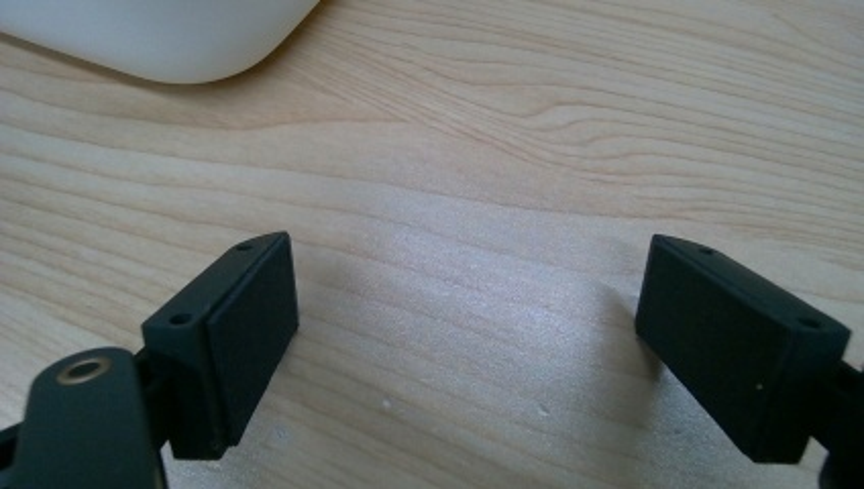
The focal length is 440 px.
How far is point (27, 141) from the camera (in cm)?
13.0
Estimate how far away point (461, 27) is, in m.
0.154
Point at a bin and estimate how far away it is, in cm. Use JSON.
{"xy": [162, 39], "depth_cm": 12.4}
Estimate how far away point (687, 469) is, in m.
0.095
